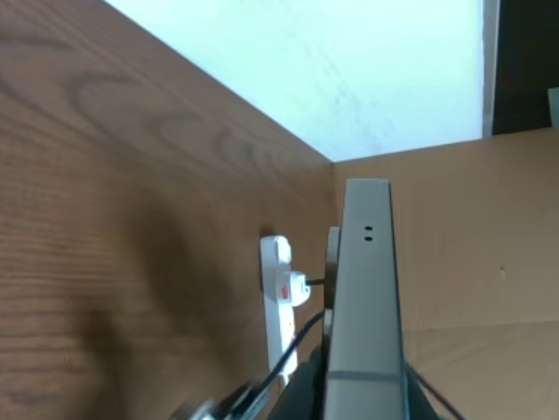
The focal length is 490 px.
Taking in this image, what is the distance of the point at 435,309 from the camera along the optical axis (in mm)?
1025

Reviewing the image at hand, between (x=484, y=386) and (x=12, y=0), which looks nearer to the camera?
(x=12, y=0)

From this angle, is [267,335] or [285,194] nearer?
[267,335]

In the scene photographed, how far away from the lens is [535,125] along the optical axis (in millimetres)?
1001

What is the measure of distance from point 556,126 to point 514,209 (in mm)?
202

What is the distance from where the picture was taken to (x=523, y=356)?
0.932 metres

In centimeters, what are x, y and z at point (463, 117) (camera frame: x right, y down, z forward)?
(34.2, -17.2, 86.6)

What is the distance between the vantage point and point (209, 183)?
63.7 centimetres

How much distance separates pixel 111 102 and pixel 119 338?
21.8 cm

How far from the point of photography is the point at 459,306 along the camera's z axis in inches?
39.49

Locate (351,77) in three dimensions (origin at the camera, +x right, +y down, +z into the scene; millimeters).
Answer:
(102, -186, 678)

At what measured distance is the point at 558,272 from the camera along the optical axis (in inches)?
36.32

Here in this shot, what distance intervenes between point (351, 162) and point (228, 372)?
67.1cm

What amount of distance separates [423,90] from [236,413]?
0.556 meters

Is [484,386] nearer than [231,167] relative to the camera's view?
No

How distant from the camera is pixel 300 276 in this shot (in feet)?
2.374

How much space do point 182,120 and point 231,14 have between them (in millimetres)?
140

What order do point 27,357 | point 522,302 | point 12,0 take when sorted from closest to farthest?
point 27,357 → point 12,0 → point 522,302

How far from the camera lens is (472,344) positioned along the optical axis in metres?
0.980

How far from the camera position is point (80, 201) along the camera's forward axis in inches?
17.25

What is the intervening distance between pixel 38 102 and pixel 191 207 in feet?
0.701

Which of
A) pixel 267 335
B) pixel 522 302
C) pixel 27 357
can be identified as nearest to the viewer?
pixel 27 357

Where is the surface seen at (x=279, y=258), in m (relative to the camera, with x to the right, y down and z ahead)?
(0.002, 0.072, 0.733)
